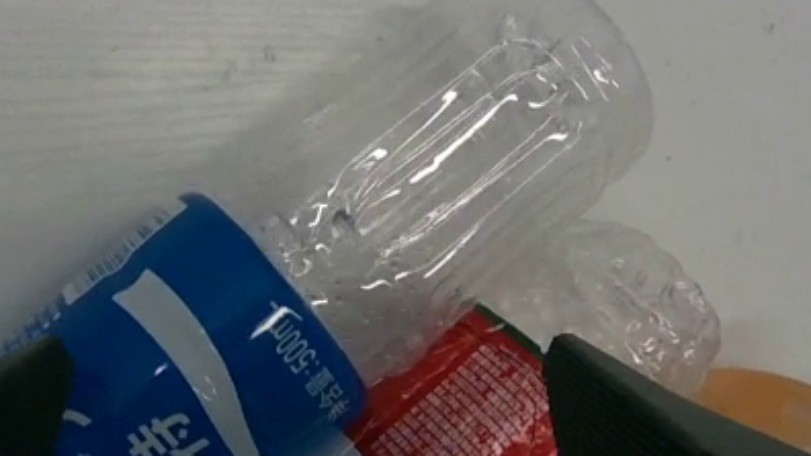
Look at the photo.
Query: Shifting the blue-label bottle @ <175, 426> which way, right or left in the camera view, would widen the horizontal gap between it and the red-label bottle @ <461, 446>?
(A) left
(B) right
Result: A
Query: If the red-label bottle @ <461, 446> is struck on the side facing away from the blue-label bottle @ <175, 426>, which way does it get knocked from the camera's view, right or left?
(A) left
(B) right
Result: A
